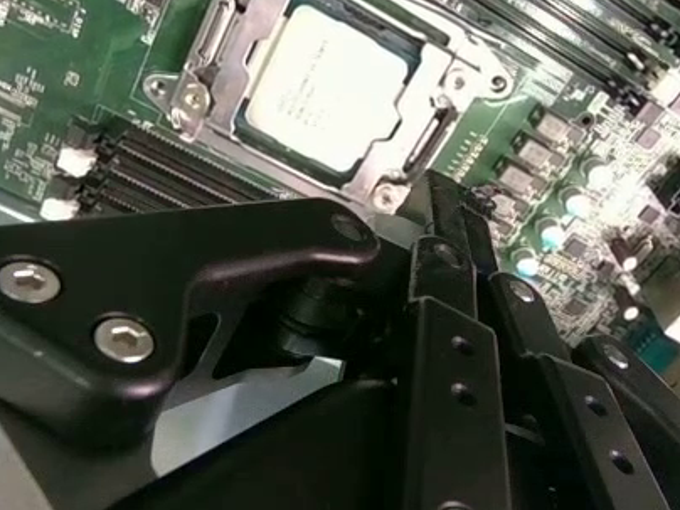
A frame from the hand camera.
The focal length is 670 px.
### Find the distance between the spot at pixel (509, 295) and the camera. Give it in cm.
Roughly 12.0 cm

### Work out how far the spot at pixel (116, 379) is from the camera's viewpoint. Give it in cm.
Roughly 6.8 cm

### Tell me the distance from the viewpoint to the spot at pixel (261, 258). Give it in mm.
Roughly 95 mm

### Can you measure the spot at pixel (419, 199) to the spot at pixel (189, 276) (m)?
Roughly 0.078 m

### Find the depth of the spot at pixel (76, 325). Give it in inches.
Roughly 2.8 in

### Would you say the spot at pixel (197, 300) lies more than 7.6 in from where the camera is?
No

